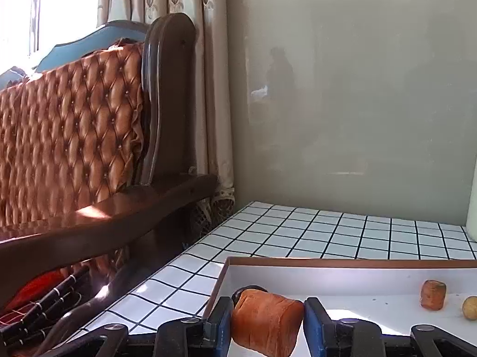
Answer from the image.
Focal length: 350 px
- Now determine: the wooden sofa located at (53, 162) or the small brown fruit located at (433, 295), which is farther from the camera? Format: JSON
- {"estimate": "wooden sofa"}
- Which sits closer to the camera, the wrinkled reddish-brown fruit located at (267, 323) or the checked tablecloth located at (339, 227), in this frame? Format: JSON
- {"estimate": "wrinkled reddish-brown fruit"}
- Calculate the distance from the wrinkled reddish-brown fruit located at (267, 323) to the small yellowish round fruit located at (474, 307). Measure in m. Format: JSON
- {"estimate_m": 0.279}
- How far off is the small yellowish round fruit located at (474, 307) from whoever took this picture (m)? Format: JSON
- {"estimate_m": 0.305}
